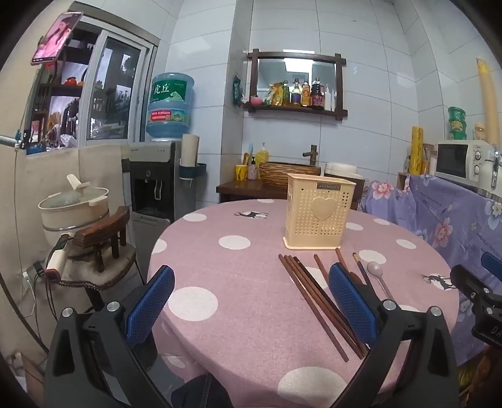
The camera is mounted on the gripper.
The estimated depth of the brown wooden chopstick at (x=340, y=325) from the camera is 197 millimeters.
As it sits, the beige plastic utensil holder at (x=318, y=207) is 152 millimeters tall.
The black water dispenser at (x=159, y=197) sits 967 millimeters from the camera.
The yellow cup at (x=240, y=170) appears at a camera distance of 1319 millimeters.
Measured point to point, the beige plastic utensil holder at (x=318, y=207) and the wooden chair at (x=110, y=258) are 593 millimeters apart.
